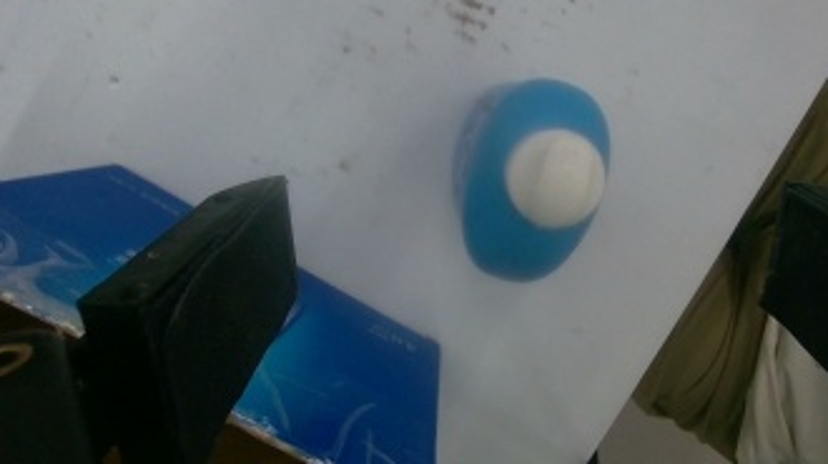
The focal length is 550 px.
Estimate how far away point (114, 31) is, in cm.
34.5
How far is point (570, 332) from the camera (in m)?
0.384
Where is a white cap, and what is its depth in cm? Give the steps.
Pixel: (558, 174)
Opposite edges: (508, 179), (603, 179)
Apparent size = 603 - 508 = 95 px
Real size ≈ 3.1 cm
Depth = focal length · real size / apparent size = 550 · 3.1 / 95 = 17.9 cm
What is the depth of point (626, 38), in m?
0.367
